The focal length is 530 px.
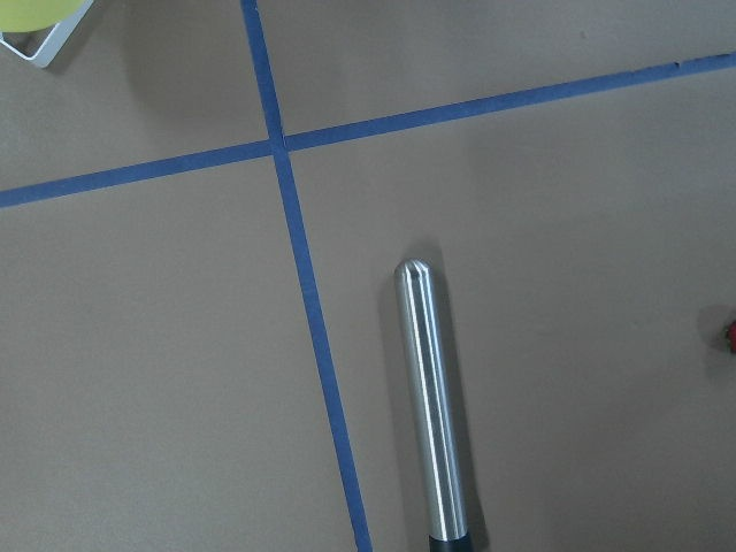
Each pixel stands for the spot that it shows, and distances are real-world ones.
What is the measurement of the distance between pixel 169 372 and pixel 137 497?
82 mm

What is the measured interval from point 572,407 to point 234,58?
309 millimetres

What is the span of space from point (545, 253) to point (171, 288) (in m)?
0.238

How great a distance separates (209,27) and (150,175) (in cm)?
9.7

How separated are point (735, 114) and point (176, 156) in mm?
362

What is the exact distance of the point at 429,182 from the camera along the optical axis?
339 millimetres

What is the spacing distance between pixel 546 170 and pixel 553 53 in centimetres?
7.4

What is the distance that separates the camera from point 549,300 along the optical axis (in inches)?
13.71

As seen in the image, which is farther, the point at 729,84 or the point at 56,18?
the point at 729,84

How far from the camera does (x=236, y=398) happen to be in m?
0.336

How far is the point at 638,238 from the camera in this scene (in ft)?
1.150

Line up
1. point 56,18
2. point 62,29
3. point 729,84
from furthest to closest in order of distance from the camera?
point 729,84
point 62,29
point 56,18

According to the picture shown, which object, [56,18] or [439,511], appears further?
[439,511]

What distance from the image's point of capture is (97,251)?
1.069 ft

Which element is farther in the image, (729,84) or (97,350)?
(729,84)

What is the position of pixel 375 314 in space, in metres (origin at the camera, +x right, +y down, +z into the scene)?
(0.004, 0.023, 0.340)

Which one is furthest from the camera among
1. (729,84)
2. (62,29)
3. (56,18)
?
(729,84)

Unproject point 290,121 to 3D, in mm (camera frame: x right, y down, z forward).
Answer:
(-48, -98, 331)

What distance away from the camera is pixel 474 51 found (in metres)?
0.337

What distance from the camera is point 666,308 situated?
1.162 ft

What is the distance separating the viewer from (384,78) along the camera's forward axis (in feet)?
1.095

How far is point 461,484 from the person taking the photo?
34.4 centimetres

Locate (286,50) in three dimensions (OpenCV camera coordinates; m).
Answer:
(-0.050, -0.141, 0.329)
